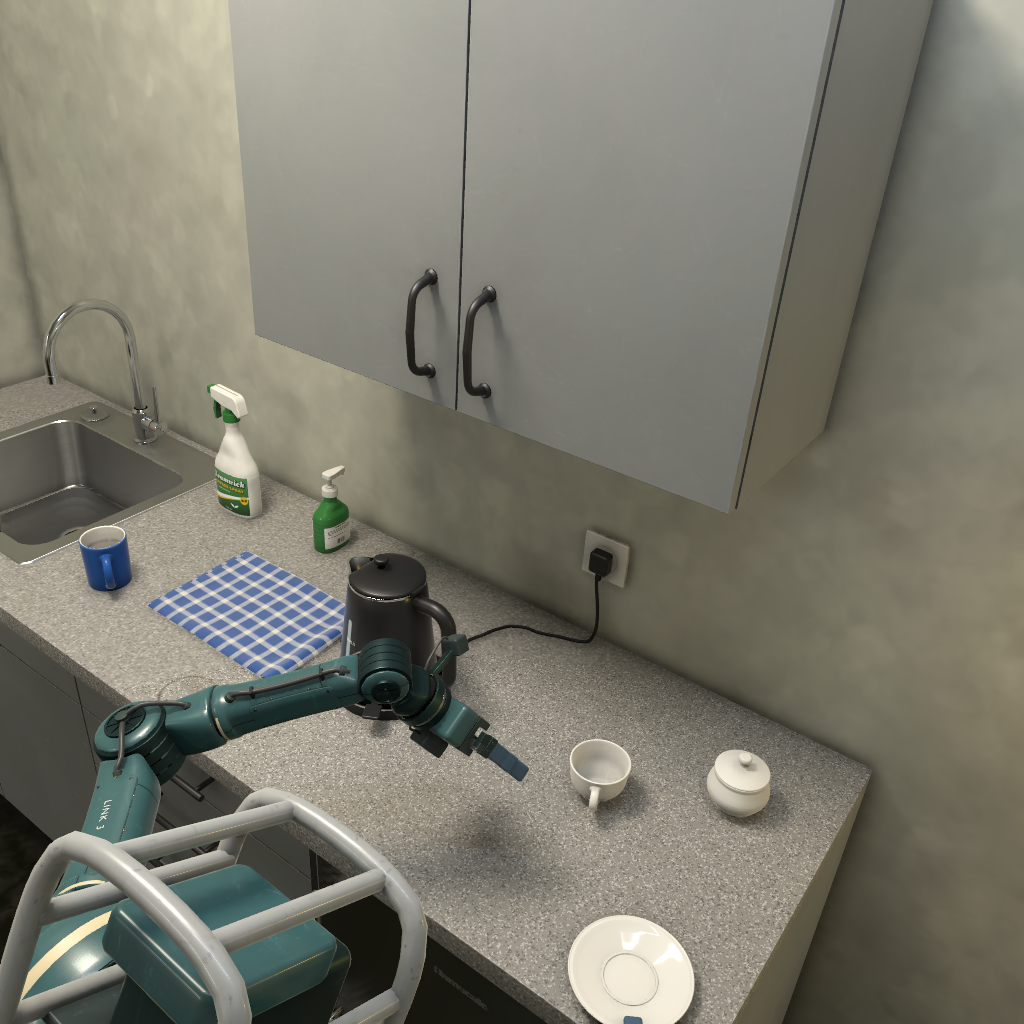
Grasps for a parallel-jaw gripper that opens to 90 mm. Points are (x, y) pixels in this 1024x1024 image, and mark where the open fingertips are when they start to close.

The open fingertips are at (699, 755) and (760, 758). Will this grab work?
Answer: No

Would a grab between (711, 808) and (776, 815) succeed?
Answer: No

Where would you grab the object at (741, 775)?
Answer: [[709, 764], [773, 784]]

